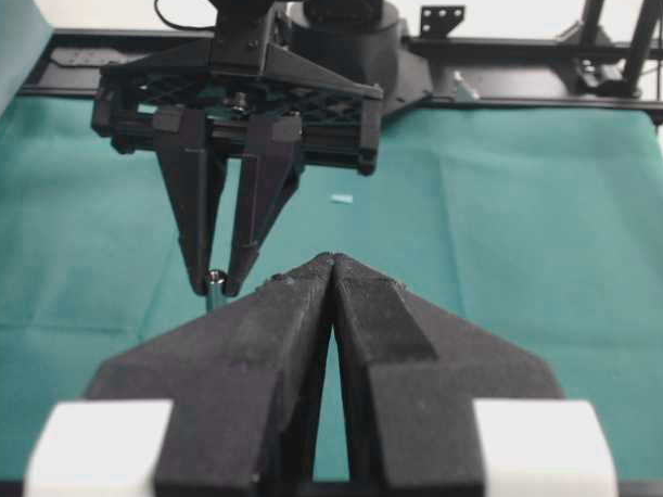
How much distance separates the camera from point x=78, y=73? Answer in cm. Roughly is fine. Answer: 79 cm, roughly.
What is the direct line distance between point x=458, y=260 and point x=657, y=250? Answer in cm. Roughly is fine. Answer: 17 cm or so.
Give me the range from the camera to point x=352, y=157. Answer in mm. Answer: 338 mm from the camera.
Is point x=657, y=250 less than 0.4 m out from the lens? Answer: no
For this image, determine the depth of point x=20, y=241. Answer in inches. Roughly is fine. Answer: Around 22 in.
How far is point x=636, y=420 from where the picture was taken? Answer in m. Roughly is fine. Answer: About 0.45 m.
